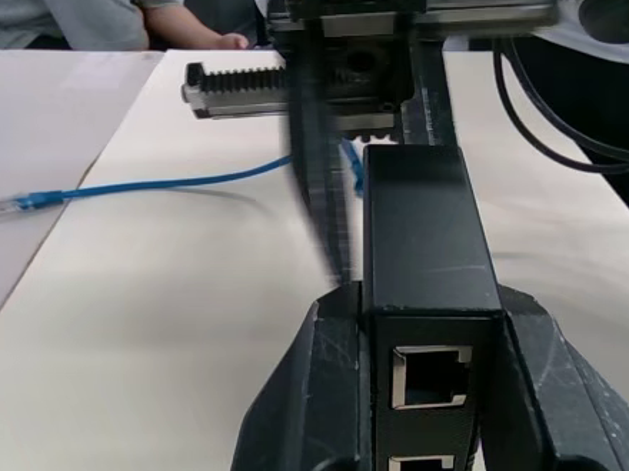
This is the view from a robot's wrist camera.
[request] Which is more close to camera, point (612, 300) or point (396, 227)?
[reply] point (396, 227)
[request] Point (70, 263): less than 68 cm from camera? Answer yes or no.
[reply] yes
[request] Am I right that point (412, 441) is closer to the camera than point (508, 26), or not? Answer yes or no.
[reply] yes
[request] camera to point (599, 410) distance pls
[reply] 6.0 cm
